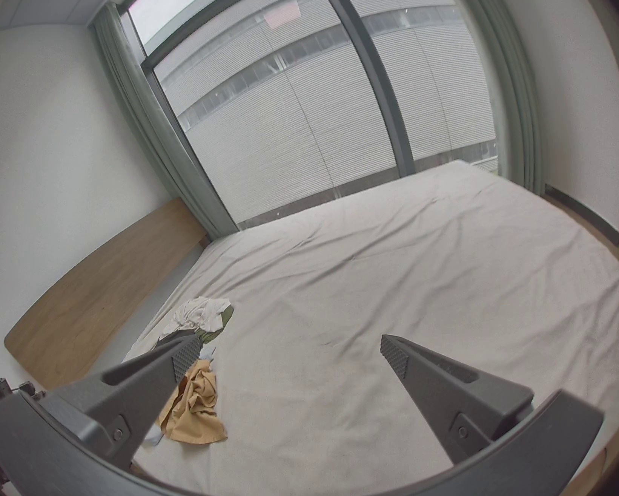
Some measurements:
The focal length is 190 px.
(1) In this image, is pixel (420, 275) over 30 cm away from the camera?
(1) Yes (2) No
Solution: (1) Yes
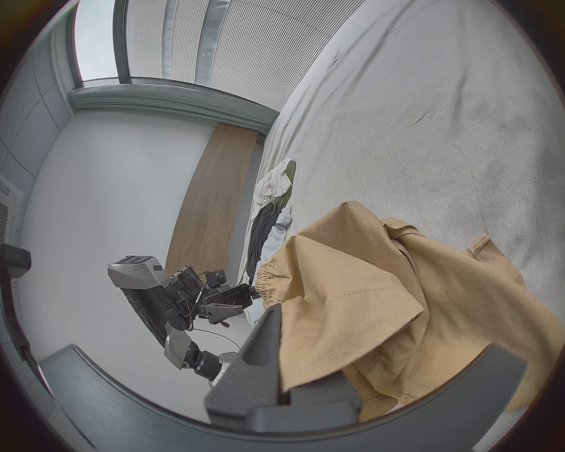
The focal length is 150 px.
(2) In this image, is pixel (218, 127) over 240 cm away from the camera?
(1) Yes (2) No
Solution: (2) No
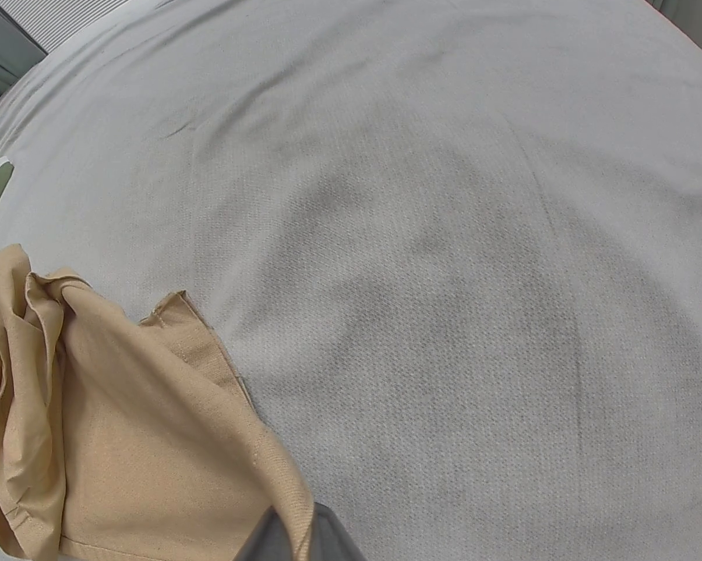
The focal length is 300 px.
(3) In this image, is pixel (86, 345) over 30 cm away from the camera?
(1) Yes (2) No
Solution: (2) No
